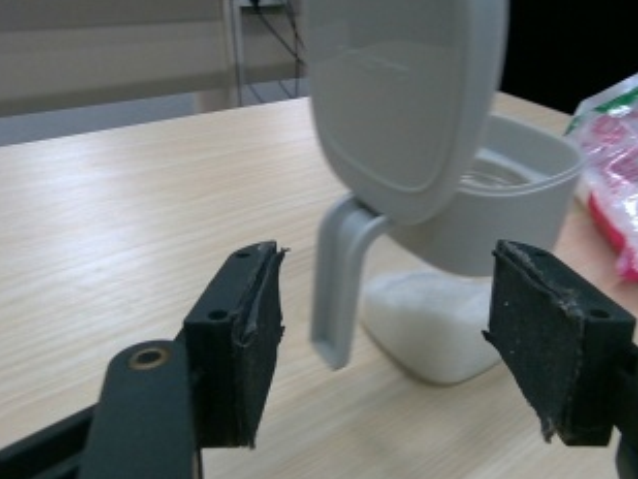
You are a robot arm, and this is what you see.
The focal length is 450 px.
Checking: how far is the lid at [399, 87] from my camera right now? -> 12.4 cm
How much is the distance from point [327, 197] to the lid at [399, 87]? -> 23.0 cm
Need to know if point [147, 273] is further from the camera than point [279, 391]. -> yes
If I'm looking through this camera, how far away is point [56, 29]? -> 138.6 cm
